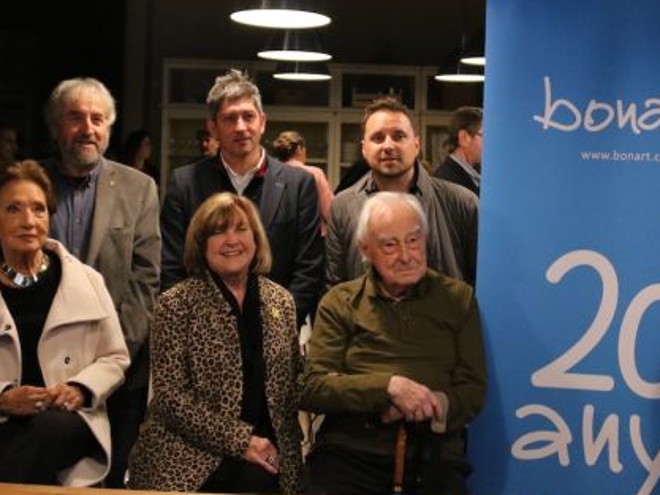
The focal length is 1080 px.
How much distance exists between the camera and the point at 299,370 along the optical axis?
10.6ft

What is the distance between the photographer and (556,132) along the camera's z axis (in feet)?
10.6

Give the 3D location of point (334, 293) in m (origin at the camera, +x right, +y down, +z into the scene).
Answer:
(0.01, 0.13, 3.17)

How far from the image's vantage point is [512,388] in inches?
129

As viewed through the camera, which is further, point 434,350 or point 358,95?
point 358,95

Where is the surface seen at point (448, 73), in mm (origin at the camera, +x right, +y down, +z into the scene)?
(894, -1312, 8178)

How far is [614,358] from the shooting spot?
3224mm

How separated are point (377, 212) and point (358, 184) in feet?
2.16

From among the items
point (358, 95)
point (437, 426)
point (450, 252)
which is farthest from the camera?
point (358, 95)

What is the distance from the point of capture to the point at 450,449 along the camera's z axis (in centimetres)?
304

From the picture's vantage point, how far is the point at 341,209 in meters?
3.59

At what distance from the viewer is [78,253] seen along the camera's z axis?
3.48 metres

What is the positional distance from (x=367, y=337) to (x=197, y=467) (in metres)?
0.60

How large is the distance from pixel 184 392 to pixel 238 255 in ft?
1.39

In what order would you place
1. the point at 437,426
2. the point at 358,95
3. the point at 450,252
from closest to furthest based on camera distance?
the point at 437,426, the point at 450,252, the point at 358,95

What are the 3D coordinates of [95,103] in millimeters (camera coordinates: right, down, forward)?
(-751, -462, 3461)

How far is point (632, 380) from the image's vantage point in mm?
3220

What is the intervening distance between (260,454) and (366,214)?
747 millimetres

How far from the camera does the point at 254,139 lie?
3650 millimetres

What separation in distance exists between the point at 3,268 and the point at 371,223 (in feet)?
3.55

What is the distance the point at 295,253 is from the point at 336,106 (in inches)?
242

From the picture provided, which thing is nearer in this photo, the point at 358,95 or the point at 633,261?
the point at 633,261

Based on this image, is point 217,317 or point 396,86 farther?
point 396,86
